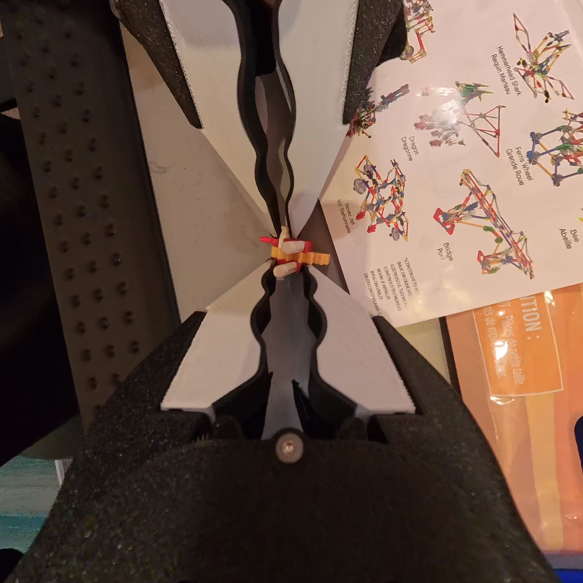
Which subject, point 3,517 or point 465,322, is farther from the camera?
point 3,517

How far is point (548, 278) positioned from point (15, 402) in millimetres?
392

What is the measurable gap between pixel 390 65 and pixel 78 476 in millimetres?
209

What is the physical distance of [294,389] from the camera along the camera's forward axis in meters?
0.17

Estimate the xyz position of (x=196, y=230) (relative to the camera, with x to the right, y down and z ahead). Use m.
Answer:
(-0.071, -0.045, 0.184)

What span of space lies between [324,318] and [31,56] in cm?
30.5

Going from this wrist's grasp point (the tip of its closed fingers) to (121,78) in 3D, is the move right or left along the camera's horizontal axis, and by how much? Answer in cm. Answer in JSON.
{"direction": "left", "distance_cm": 13.0}

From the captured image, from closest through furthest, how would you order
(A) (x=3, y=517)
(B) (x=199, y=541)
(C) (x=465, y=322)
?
1. (B) (x=199, y=541)
2. (C) (x=465, y=322)
3. (A) (x=3, y=517)

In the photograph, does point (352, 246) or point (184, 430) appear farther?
point (352, 246)

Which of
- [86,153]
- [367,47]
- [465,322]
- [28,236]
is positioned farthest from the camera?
[28,236]

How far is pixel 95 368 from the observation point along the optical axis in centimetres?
18.7

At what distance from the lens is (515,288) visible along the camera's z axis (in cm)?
12.0

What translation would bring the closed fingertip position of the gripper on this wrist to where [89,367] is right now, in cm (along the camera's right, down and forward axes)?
(-15.6, 7.3, 3.5)

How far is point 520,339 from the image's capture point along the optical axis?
0.12m

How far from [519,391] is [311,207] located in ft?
0.46

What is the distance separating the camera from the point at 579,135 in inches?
4.52

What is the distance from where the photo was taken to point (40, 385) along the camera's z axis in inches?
9.12

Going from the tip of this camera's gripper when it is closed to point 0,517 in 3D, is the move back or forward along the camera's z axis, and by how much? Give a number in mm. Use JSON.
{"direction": "forward", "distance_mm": 1232}

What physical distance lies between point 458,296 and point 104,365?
0.790 ft

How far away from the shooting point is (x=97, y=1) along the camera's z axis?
0.604ft

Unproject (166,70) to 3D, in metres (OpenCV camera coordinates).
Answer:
(-0.047, -0.083, 0.092)

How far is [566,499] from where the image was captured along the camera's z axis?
11.9cm

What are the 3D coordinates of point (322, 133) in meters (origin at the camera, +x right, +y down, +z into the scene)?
(0.012, -0.063, 0.098)

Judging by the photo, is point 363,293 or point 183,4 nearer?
point 183,4

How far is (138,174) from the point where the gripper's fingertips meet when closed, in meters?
0.14

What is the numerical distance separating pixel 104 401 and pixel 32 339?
0.10m

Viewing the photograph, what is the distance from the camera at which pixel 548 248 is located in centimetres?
11.6
